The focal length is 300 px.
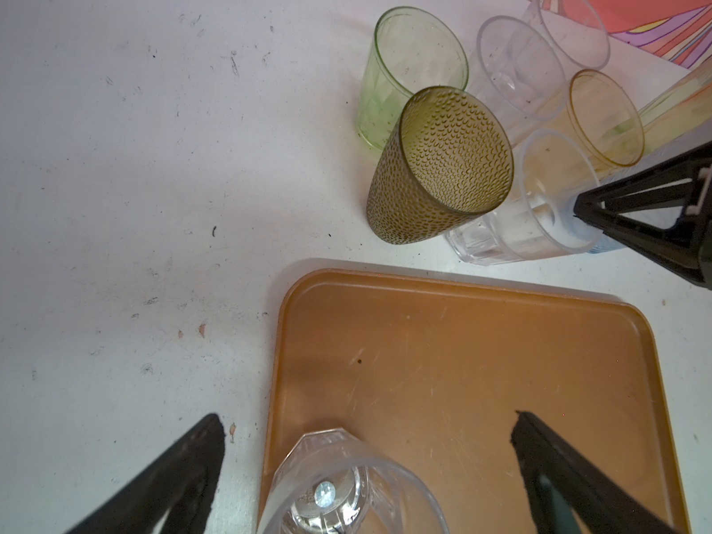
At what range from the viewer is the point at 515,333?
265 mm

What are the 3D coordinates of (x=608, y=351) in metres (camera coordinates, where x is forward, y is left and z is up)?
(0.293, -0.256, -0.080)

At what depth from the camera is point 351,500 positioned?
0.198 metres

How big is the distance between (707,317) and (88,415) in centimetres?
61.9

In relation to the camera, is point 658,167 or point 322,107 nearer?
point 658,167

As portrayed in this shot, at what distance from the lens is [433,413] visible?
0.751ft

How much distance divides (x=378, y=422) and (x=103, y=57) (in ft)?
1.032

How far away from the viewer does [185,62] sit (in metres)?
0.237

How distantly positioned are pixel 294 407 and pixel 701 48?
82.7 cm

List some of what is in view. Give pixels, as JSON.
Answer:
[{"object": "clear glass", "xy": [340, 485]}]

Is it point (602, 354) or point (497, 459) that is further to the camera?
point (602, 354)

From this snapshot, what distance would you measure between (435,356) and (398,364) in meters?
0.032

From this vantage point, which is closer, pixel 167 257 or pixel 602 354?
pixel 167 257

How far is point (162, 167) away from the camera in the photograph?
0.708 ft

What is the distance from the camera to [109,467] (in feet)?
0.574

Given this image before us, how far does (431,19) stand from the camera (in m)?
0.214

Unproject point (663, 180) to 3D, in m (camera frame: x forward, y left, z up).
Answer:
(0.178, -0.193, 0.051)

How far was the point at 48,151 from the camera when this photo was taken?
199 mm
